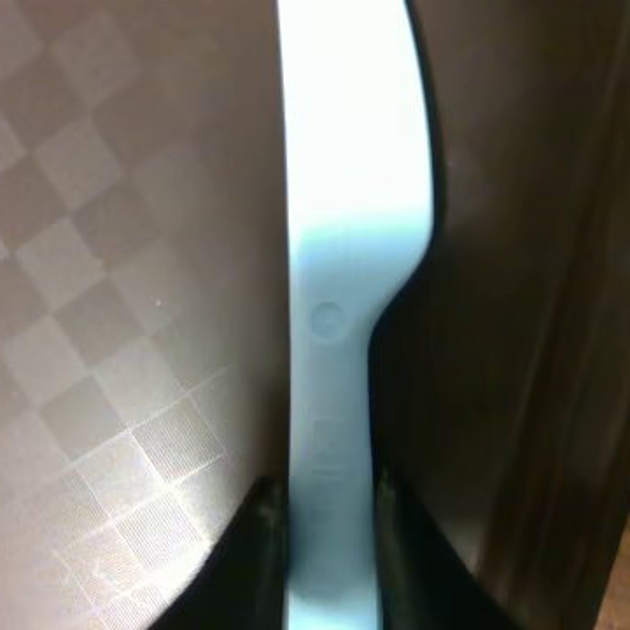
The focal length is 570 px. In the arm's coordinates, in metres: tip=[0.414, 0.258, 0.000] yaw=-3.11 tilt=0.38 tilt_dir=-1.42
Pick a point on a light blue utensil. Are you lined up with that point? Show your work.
Light blue utensil: at (357, 123)
Where the gripper would land: (333, 520)
Gap right in the image ≈ 0.004 m
Gap up in the image ≈ 0.065 m
Image right, in the arm's axes = (cos(yaw), sin(yaw)) = (cos(-3.11), sin(-3.11)) = (-1.000, -0.032)
Image up, in the arm's axes = (-sin(yaw), cos(yaw)) = (0.032, -1.000)
Move = gap right × image right + gap up × image up = 0.004 × (-1.000, -0.032) + 0.065 × (0.032, -1.000) = (-0.002, -0.065) m
Goal = tip + move = (0.414, 0.258) + (-0.002, -0.065) = (0.412, 0.193) m
Length of the move = √((-0.002)² + (-0.065)²) = 0.065 m
Lined up (within 0.02 m)? 0.065 ≥ 0.02, so no
